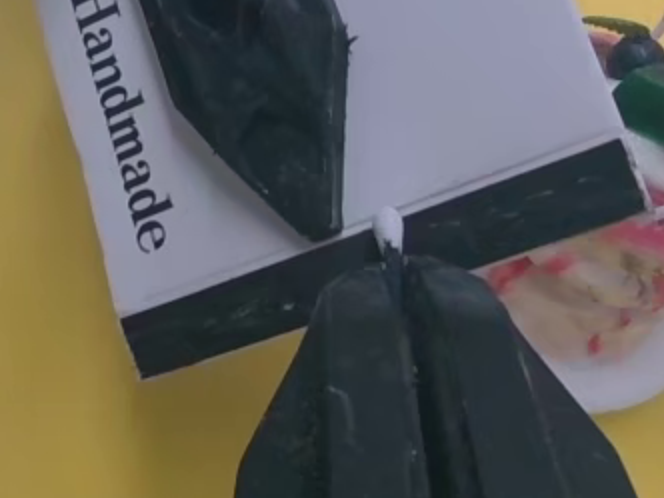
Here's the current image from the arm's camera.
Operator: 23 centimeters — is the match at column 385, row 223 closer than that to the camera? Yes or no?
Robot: yes
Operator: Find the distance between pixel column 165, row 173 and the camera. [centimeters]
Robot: approx. 11.8 centimeters
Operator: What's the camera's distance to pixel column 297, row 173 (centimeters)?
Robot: approx. 10.7 centimeters
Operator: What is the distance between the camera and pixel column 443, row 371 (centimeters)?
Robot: approx. 7.4 centimeters
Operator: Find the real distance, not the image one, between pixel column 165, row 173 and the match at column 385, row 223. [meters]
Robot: approx. 0.036 meters
